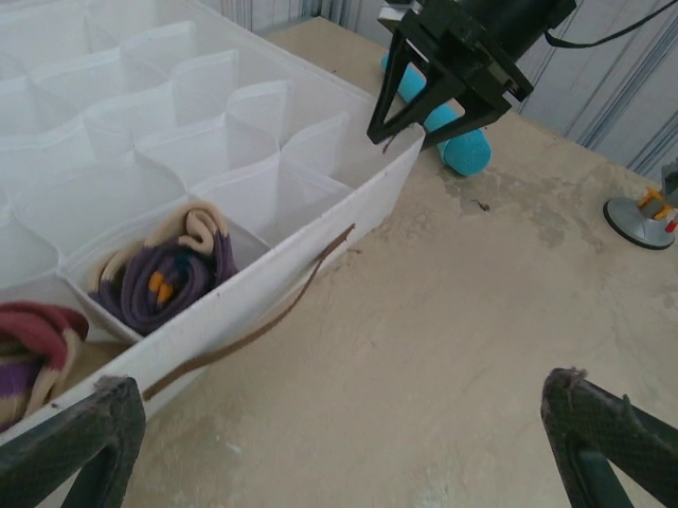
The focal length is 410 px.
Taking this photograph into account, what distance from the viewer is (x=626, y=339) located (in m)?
0.349

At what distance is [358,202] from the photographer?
0.274 metres

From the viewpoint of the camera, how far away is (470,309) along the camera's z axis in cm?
34.2

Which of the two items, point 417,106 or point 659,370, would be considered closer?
point 417,106

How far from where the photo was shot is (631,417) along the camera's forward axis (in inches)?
2.68

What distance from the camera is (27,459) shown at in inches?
2.38

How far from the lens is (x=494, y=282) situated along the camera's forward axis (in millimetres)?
366

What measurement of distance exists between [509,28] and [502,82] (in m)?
0.037

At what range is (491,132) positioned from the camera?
523mm

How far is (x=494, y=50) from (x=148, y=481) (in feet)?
1.075

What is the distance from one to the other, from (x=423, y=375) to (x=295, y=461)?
0.108 metres

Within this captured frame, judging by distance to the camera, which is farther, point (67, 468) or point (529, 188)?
point (529, 188)

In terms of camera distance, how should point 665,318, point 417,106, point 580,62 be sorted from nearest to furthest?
point 417,106
point 665,318
point 580,62

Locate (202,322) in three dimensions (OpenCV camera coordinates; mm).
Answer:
(-64, 34, 199)

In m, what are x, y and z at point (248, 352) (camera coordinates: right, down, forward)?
(-0.060, 0.071, 0.288)

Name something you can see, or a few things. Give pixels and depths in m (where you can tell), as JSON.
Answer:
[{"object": "turquoise stick", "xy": [458, 142]}, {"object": "purple sock", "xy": [160, 279], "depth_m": 0.210}, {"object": "white divider tray", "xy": [319, 238], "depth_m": 0.259}]

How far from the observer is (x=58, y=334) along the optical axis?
0.179 meters

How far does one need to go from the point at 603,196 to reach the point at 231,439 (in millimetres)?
470
